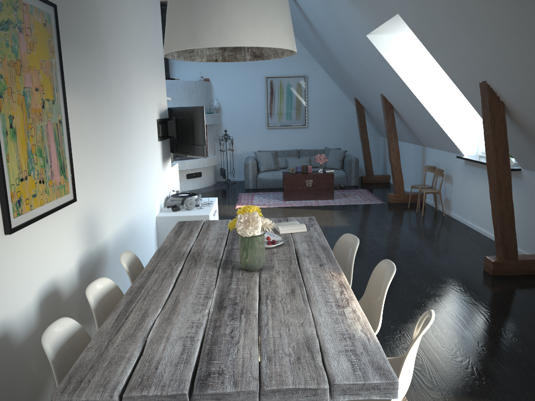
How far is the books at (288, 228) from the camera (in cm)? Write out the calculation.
Opposite edges: (275, 228), (305, 225)
True size ~ 23.0 cm
Size in the image = sqrt((305 - 275)**2 + (228 - 225)**2) = 30 px
Focal length ~ 460 px
Depth = focal length * true size / size in the image = 460 * 23.0 / 30 = 352.7 cm
